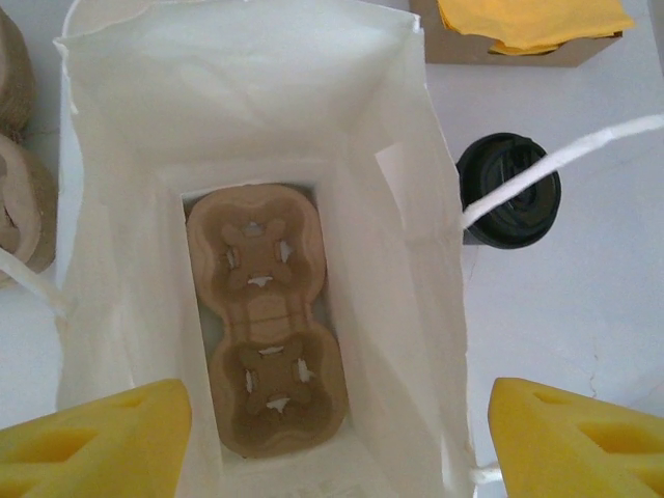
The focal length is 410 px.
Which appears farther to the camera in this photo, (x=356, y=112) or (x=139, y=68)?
(x=356, y=112)

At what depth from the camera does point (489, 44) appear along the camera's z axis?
0.399 metres

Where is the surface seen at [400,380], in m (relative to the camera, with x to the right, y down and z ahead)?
(0.035, 0.068, 0.210)

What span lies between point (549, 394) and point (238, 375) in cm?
29.4

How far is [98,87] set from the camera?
125 millimetres

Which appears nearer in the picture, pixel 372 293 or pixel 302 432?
pixel 372 293

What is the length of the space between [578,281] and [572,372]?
0.325ft

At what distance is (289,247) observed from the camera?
364 millimetres

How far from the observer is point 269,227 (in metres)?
0.365

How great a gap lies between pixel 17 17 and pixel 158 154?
0.273 meters

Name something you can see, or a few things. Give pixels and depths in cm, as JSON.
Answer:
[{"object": "counter", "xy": [581, 292], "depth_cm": 44.7}, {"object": "open white paper bag", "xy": [384, 104], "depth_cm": 16.3}]

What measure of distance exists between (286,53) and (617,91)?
0.509 metres

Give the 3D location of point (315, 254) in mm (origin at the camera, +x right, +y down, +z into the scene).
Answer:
(-14, 5, 338)

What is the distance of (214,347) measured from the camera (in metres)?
0.330

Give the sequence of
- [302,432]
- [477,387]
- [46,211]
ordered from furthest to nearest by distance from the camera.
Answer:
1. [477,387]
2. [302,432]
3. [46,211]

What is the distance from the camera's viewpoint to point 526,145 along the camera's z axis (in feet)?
0.971

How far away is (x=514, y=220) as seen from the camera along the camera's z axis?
29.5 cm

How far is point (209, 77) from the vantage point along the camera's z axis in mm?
144
